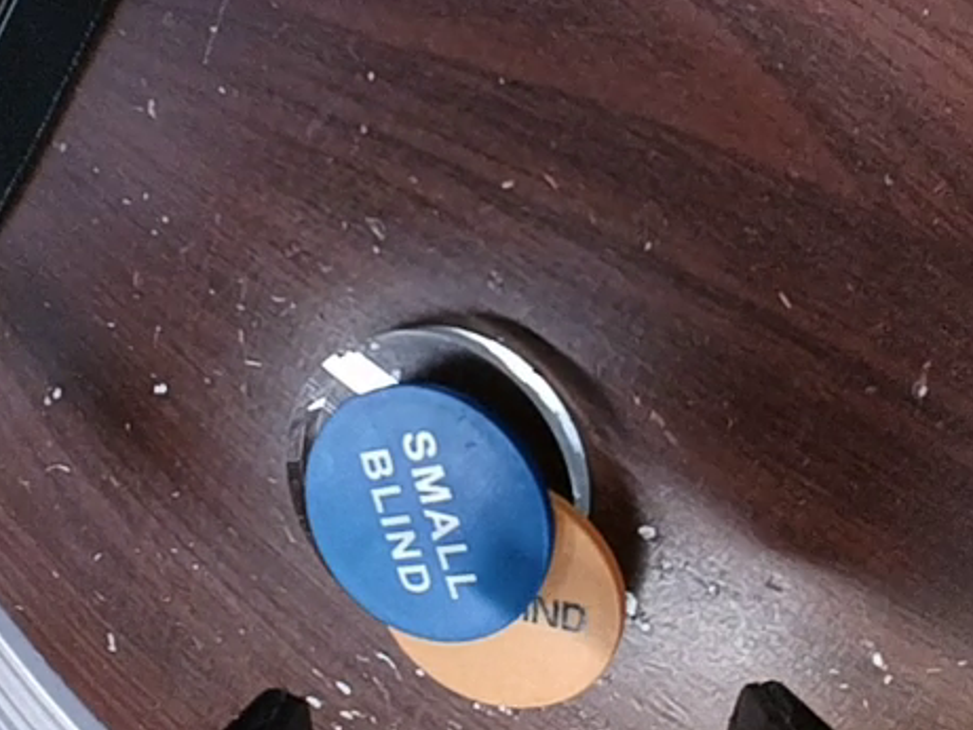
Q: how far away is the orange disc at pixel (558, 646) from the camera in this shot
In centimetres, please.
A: roughly 11.9 centimetres
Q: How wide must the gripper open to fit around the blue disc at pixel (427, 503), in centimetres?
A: roughly 4.7 centimetres
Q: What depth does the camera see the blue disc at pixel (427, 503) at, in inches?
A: roughly 4.7 inches
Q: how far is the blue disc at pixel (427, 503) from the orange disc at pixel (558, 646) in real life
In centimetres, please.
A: roughly 3.5 centimetres
